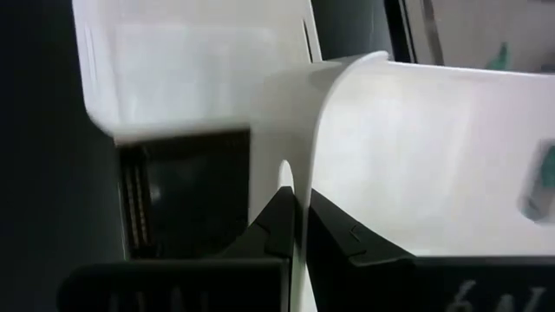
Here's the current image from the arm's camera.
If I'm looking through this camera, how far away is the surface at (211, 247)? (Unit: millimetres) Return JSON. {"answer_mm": 313}
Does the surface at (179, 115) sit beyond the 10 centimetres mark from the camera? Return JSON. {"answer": true}
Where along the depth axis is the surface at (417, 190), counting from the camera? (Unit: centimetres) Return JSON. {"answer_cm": 20.3}
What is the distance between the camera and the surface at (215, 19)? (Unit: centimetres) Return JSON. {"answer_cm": 31.9}
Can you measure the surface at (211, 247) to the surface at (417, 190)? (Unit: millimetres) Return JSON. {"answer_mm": 219}
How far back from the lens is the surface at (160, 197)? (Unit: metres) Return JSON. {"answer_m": 0.307}
